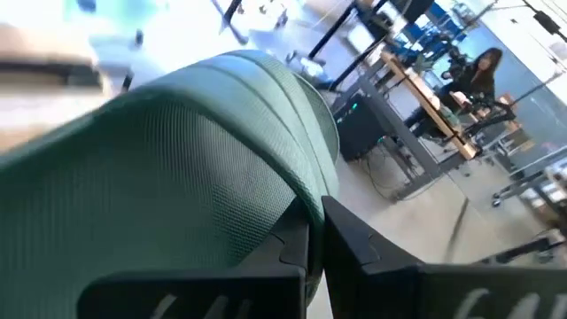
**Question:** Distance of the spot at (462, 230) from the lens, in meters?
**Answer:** 3.836m.

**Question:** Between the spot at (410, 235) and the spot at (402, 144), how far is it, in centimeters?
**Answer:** Somewhere around 96.1cm.

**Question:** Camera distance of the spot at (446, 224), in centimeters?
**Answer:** 360.1cm, roughly.

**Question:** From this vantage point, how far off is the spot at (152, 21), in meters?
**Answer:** About 2.513m.

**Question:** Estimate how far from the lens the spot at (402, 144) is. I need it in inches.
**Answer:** Roughly 124.2in from the viewpoint.

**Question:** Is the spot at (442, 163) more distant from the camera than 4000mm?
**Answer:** no

